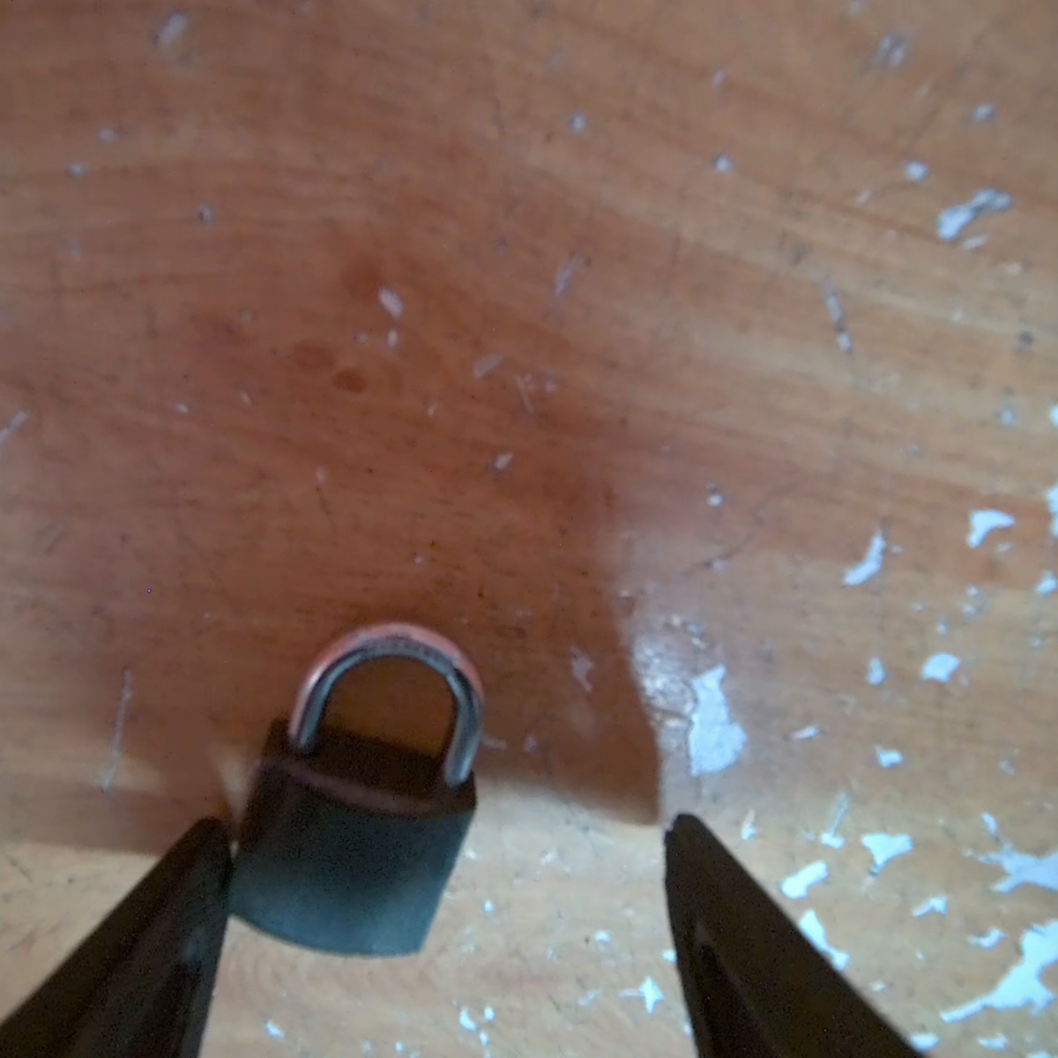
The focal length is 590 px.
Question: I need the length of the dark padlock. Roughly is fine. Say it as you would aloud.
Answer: two inches

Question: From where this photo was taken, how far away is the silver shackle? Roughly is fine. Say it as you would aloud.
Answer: four inches

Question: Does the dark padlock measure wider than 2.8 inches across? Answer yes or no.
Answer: no

